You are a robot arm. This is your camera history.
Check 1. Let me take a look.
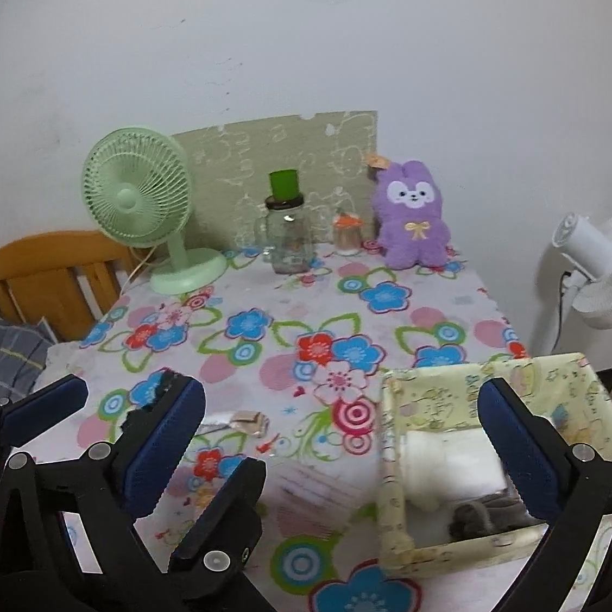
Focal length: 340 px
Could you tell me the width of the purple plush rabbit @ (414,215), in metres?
0.133

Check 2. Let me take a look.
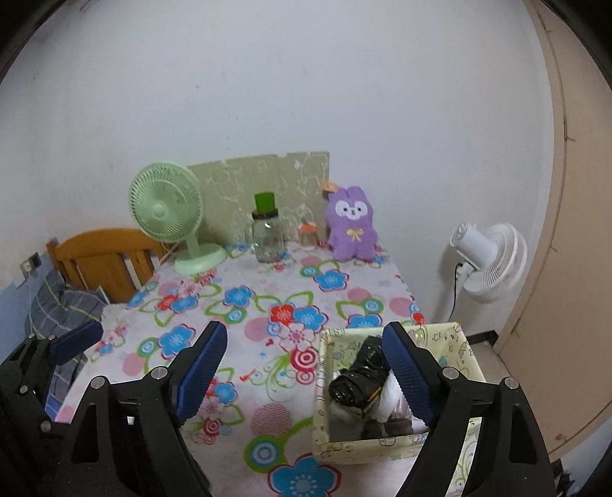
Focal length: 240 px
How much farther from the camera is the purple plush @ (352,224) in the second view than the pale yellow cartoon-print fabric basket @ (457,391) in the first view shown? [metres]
0.349

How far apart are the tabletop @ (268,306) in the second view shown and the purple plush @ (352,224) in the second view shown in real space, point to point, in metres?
0.308

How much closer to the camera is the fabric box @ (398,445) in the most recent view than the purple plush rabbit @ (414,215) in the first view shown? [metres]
0.440

